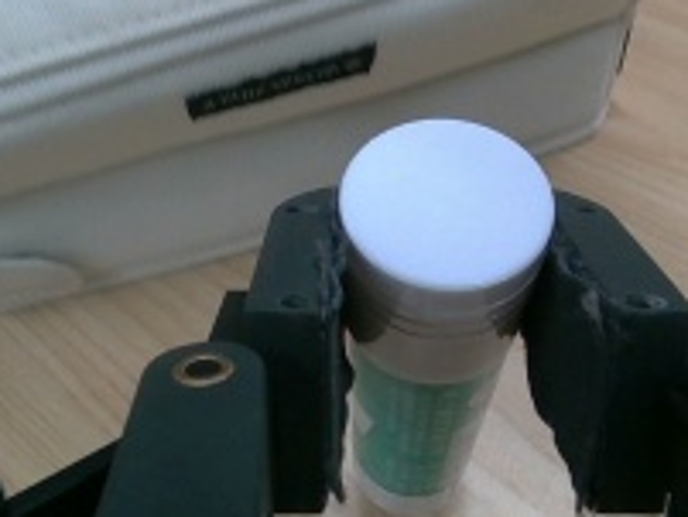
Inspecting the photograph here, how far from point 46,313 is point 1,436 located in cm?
3.5

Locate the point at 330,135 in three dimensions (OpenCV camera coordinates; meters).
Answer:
(-0.003, -0.031, 0.186)

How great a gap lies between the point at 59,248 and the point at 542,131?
0.452 feet

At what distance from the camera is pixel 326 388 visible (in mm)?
78

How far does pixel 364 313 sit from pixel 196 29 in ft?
0.224

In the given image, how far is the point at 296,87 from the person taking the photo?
0.156 meters

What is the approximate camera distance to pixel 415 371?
0.325 ft

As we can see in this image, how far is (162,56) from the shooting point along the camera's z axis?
13.4cm

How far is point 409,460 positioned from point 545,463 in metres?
0.052

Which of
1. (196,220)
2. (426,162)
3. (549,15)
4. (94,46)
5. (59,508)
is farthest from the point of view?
(196,220)

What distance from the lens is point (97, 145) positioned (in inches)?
6.09

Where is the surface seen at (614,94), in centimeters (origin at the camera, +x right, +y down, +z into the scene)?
(9.0, -5.5, 24.1)

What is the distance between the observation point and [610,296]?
0.076m

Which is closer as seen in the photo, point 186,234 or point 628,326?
point 628,326

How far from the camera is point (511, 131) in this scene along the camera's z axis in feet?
0.697

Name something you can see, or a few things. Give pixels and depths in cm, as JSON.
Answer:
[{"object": "case", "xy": [200, 15], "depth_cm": 13.2}, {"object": "small tube", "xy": [446, 196], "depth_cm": 9.0}]

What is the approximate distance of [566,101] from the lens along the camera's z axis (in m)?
0.210

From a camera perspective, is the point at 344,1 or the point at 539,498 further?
the point at 539,498
